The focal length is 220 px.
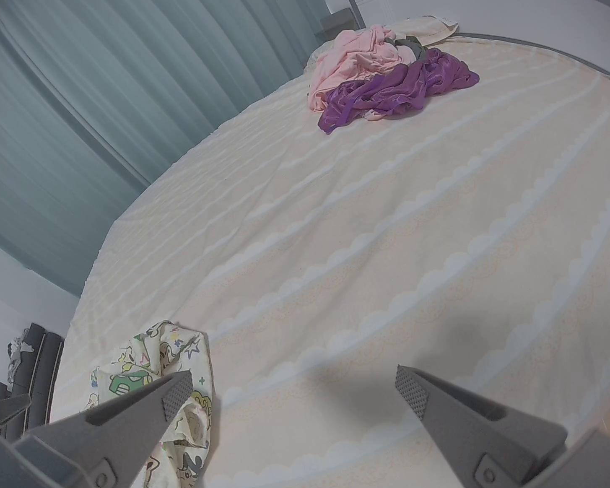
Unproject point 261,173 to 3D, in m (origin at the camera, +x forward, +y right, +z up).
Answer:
(0.411, -0.083, 0.137)

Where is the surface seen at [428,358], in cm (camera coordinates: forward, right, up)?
(12.9, 8.8, -7.7)

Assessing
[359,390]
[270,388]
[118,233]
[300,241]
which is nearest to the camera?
[359,390]

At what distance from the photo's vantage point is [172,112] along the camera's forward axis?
1.142 metres

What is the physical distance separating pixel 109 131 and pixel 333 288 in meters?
1.714

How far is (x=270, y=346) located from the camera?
0.185 meters

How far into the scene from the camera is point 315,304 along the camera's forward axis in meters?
0.194

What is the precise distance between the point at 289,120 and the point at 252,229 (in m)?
0.412

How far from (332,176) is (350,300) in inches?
7.34

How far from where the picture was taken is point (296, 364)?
0.164 metres

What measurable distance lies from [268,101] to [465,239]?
1.005m

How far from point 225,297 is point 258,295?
0.049 m

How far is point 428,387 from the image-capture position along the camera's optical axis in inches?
2.54

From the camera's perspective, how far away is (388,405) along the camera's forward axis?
0.393 ft

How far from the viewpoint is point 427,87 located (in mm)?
324

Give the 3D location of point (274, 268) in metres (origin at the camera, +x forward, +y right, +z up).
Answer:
(0.241, -0.034, -0.028)

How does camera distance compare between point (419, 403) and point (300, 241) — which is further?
point (300, 241)

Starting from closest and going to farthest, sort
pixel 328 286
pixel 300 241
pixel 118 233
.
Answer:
pixel 328 286 → pixel 300 241 → pixel 118 233

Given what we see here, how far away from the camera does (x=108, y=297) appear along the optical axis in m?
0.448

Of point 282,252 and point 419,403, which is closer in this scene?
point 419,403

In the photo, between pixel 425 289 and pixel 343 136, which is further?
pixel 343 136

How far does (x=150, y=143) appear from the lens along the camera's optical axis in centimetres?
118.8

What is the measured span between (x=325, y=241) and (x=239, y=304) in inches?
4.70
